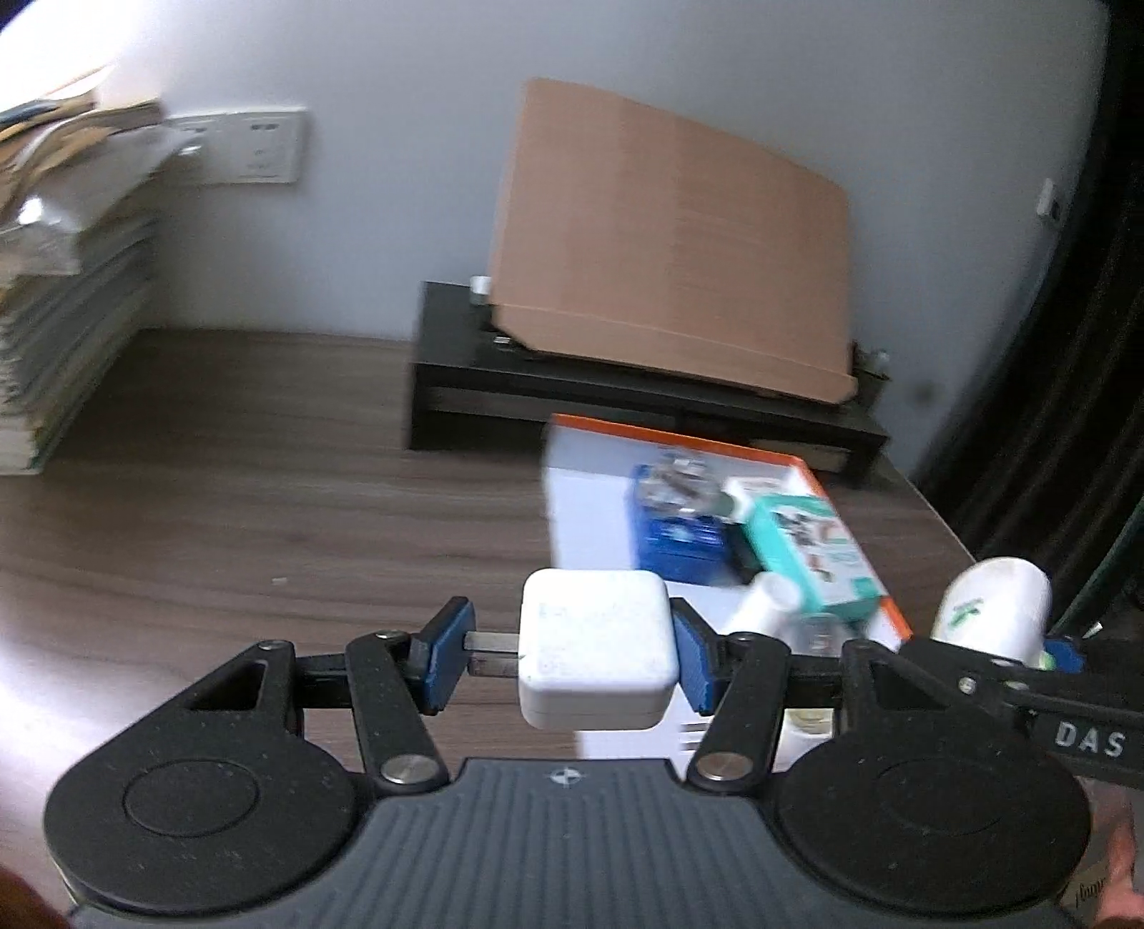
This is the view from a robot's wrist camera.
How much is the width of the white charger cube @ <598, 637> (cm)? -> Looks like 3.9 cm.
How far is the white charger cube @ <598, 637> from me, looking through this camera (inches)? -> The depth is 5.1 in.
